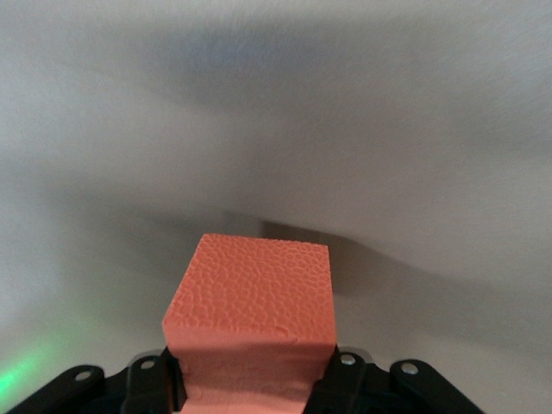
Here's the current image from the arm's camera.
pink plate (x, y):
Can't see any pink plate.
